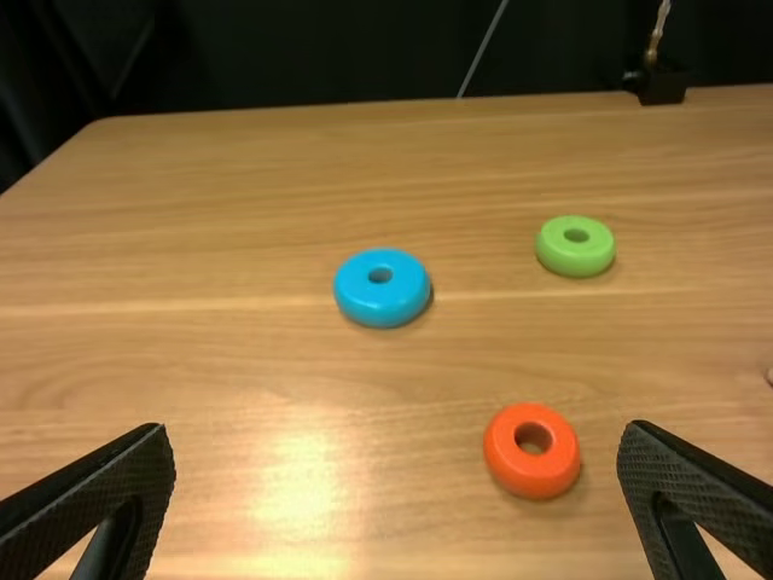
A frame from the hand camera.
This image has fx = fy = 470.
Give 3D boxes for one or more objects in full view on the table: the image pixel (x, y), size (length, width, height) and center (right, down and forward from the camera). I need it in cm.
- red ring: [550, 474], [4.0, 3.9, 2.0], [6.4, 7.6, 21.4] cm
- blue ring: [376, 288], [5.7, 5.5, 2.0], [-0.2, 0.2, 30.3] cm

